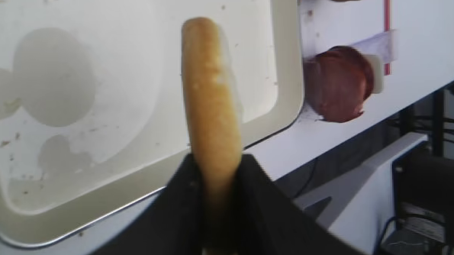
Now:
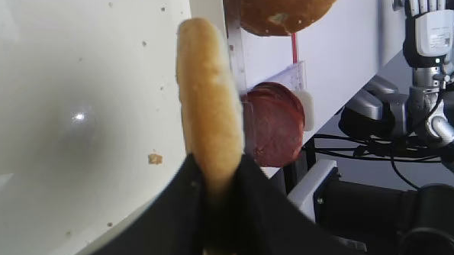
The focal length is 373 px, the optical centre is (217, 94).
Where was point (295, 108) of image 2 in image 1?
[362, 68]
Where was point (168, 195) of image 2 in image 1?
on the gripper
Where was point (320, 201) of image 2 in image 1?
[399, 169]
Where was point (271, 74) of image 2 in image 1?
[354, 40]
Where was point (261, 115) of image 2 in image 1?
[327, 73]
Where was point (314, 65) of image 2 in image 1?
[412, 35]
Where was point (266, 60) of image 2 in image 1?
[349, 27]
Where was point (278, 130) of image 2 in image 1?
[341, 88]
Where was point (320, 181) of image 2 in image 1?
[404, 151]
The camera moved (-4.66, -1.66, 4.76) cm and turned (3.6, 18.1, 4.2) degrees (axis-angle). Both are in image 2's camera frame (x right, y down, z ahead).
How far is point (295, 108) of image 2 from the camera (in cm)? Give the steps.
Match in image 1: (362, 68)
Lens distortion: small
Corrected for the turn = (362, 68) rotated by (-3.6, -18.1, -4.2) degrees = (236, 87)
Shift in x = 236 - 295 = -59 px
Pixels from centre = 236 - 217 = 19 px
Depth = (focal length · move right - pixels from centre · move ahead) / shift = (373 · (-4.66) - 19 · 4.76) / (-59) = (-1738.18 - 90.44) / (-59) = -1828.62 / (-59) = 31.0 cm
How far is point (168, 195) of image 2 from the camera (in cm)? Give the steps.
Match in image 1: it moves with the camera, so can't triangulate
Depth ≈ 8.9 cm
